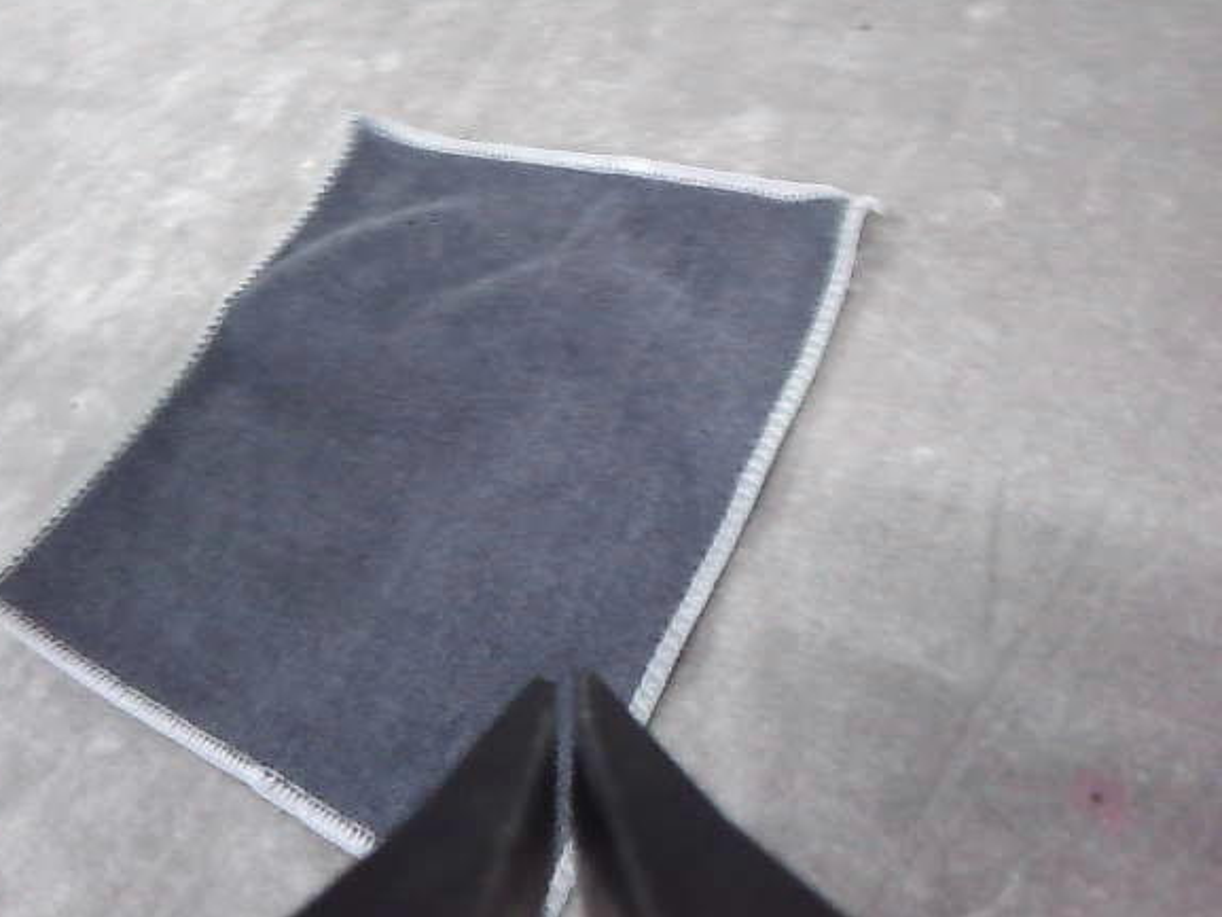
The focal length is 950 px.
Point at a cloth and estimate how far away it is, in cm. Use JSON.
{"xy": [441, 437], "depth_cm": 31.6}
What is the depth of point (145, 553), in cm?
32.7
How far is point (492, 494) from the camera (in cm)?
29.8
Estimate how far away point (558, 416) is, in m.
0.31
